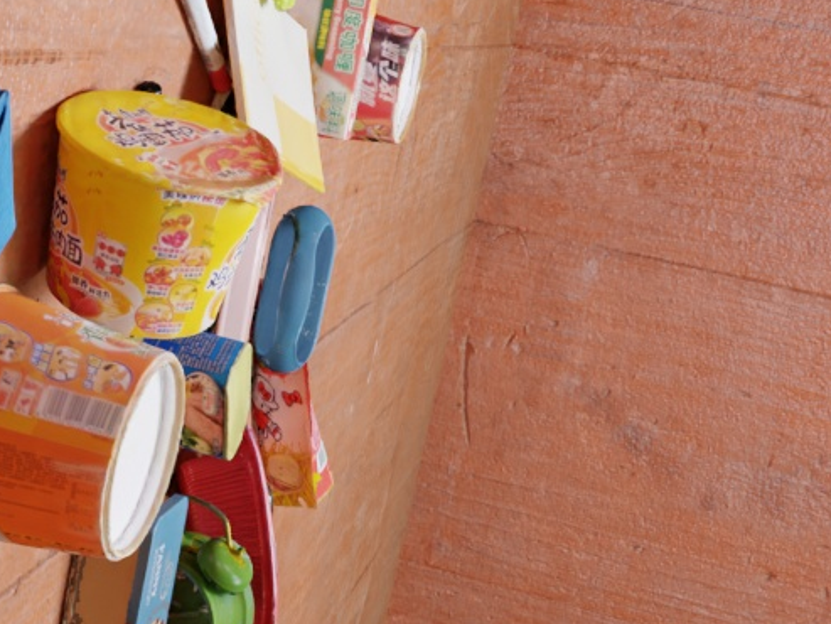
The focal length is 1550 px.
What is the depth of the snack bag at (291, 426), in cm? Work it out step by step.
Edges: (259, 363), (294, 507)
True span across the line of sight ≈ 13.6 cm
Span in pixels = √((294 - 259)² + (507 - 363)²) = 148 px
Depth = focal length × true span / span in pixels = 1550 × 13.6 / 148 = 142.4 cm
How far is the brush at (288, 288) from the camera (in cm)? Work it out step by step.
Edges: (311, 204), (277, 372)
True span across the line of sight ≈ 14.3 cm
Span in pixels = √((311 - 277)² + (372 - 204)²) = 171 px
Depth = focal length × true span / span in pixels = 1550 × 14.3 / 171 = 129.6 cm
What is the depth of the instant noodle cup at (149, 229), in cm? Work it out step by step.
Edges: (160, 93), (160, 338)
True span across the line of sight ≈ 14.6 cm
Span in pixels = 338 - 93 = 245 px
Depth = focal length × true span / span in pixels = 1550 × 14.6 / 245 = 92.4 cm
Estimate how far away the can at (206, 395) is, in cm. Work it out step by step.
Edges: (200, 332), (199, 455)
True span across the line of sight ≈ 9.3 cm
Span in pixels = √((200 - 199)² + (455 - 332)²) = 123 px
Depth = focal length × true span / span in pixels = 1550 × 9.3 / 123 = 117.2 cm
